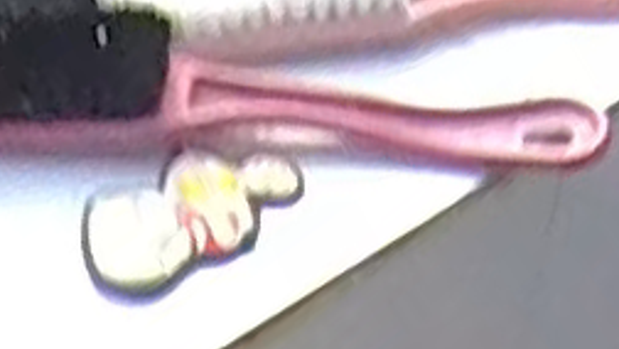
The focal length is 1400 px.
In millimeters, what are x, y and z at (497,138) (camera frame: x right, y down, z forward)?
(54, -10, 399)

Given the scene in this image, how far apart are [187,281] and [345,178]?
0.180 ft

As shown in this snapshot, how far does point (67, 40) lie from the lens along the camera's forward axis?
375 mm

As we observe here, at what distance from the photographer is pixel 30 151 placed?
384 millimetres

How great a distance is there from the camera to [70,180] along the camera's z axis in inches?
14.91

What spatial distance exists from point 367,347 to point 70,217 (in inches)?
35.29

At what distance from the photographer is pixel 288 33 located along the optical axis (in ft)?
1.38

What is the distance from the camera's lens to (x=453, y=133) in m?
0.40

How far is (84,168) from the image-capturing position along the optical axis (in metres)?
0.38

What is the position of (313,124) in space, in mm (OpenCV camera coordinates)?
(1, -14, 392)

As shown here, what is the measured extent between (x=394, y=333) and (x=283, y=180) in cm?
89.6

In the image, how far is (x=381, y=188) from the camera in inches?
15.39

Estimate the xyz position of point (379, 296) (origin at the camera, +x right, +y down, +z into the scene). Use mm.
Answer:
(64, 110, 1270)

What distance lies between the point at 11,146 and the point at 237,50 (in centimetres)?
7.4

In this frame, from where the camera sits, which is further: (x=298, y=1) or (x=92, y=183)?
(x=298, y=1)

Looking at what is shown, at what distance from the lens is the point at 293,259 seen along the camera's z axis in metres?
0.38

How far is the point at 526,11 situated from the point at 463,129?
0.213 feet

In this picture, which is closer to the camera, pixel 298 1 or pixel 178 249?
pixel 178 249

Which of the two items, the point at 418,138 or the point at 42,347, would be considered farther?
the point at 418,138

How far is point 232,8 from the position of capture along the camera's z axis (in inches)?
16.36

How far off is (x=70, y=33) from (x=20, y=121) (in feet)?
0.10
